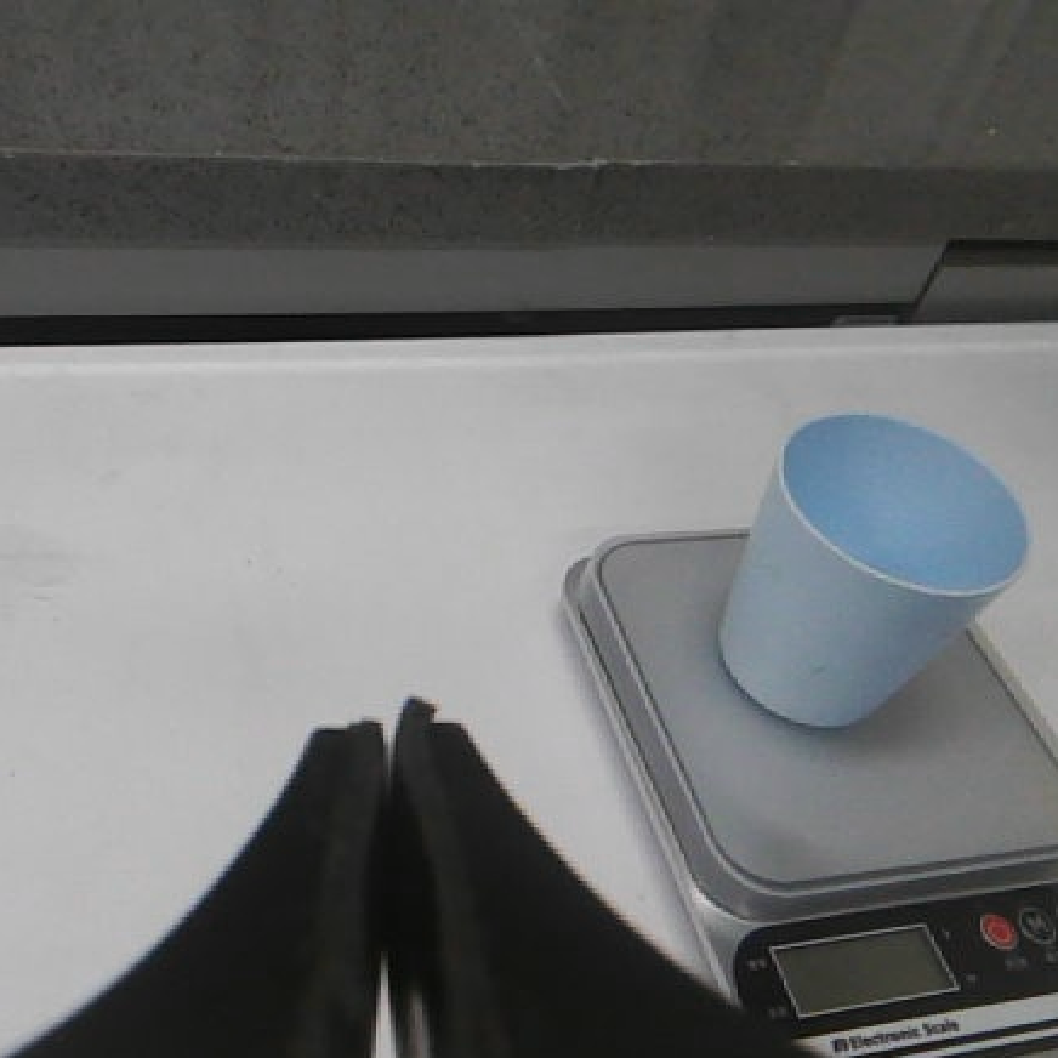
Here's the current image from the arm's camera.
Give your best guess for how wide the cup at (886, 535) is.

10.0 cm

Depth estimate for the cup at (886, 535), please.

39.5 cm

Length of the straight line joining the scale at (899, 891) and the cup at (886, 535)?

11.3 cm

